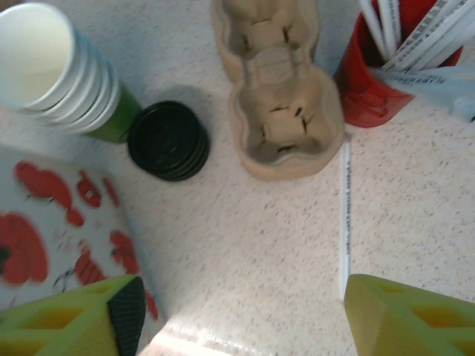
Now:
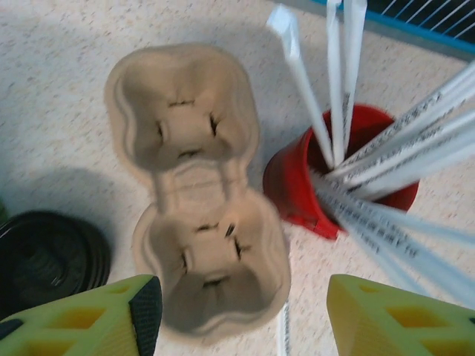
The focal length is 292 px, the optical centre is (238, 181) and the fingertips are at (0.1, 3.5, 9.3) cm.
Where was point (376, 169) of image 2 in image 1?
[423, 46]
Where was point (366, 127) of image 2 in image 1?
[415, 16]
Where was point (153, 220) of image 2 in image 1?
[242, 88]
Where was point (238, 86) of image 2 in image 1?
out of view
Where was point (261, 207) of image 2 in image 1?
[321, 78]
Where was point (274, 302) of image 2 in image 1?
[332, 146]
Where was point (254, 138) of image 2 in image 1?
[316, 29]
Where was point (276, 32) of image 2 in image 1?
out of view
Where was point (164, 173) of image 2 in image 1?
[249, 60]
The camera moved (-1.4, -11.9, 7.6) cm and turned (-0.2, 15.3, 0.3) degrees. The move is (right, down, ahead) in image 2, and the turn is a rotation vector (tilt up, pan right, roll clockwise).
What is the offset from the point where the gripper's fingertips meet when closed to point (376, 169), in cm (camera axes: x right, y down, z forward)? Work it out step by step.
Match in image 1: (423, 46)
Lens distortion: small
With the camera's turn undone = (423, 46) rotated by (0.2, -15.3, -0.3) degrees = (327, 60)
Shift in y = 60 - 169 = -109 px
Pixels from centre = 60 - 181 = -121 px
Depth = (focal length * move down - pixels from centre * move ahead) / shift = (292 * (-11.9) - (-121) * 7.6) / (-109) = (-3474.8 - (-919.6)) / (-109) = -2555.2 / (-109) = 23.4 cm
Right of the camera ≈ 11.2 cm
Down from the camera ≈ -0.9 cm
Offset = (right, down, depth) - fingertips = (11.2, -0.9, 23.4) - (0.1, 3.5, 9.3) = (11.1, -4.4, 14.1) cm
Would the fingertips close on that exact spot? no
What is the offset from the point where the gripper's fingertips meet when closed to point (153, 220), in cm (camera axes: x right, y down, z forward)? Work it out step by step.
Match in image 1: (242, 88)
Lens distortion: small
With the camera's turn undone = (242, 88) rotated by (0.2, -15.3, -0.3) degrees = (162, 84)
Shift in y = 84 - 220 = -136 px
Pixels from centre = 84 - 181 = -97 px
Depth = (focal length * move down - pixels from centre * move ahead) / shift = (292 * (-11.9) - (-97) * 7.6) / (-136) = (-3474.8 - (-737.2)) / (-136) = -2737.6 / (-136) = 20.1 cm
Right of the camera = (x - centre x) * depth / focal length = (153 - 238) * 20.1 / 292 = -5.9 cm
Down from the camera = (y - centre y) * depth / focal length = (220 - 181) * 20.1 / 292 = 2.7 cm
Offset = (right, down, depth) - fingertips = (-5.9, 2.7, 20.1) - (0.1, 3.5, 9.3) = (-6.0, -0.8, 10.8) cm
Would the fingertips close on that exact spot? no
